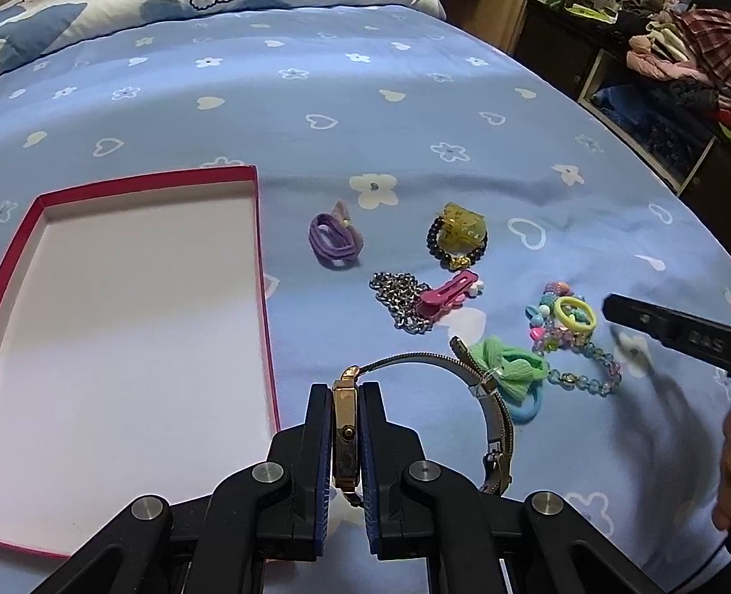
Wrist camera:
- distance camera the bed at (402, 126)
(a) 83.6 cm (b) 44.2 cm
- (b) 44.2 cm
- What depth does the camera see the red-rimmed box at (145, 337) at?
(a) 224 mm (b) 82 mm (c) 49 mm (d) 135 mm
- (a) 224 mm
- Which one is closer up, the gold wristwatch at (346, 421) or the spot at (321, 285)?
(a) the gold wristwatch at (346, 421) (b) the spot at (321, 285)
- (a) the gold wristwatch at (346, 421)
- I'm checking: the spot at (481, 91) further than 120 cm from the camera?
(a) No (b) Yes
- (a) No
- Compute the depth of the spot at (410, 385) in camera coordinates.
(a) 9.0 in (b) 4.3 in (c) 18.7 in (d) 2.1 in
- (a) 9.0 in
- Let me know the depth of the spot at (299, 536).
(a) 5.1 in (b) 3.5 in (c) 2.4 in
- (c) 2.4 in
